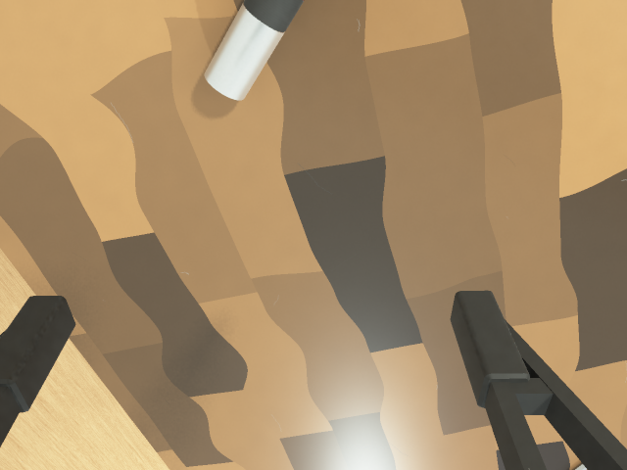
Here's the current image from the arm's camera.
In this image, the depth of the battery at (249,45) is roughly 14cm.
Taking depth into account, the battery at (249,45) and the point at (308,293) are 11cm apart.
A string stretched from the point at (37,234) to the point at (127,316) would measure 5cm.
Of the point at (87,97) and the point at (308,293), the lower depth value goes to the point at (87,97).
Given the point at (349,78) and the point at (127,316), the farther one from the lens is the point at (127,316).
The vector from the point at (87,97) to the point at (22,21) has a length of 3cm.
The depth of the point at (37,234) is 20cm.
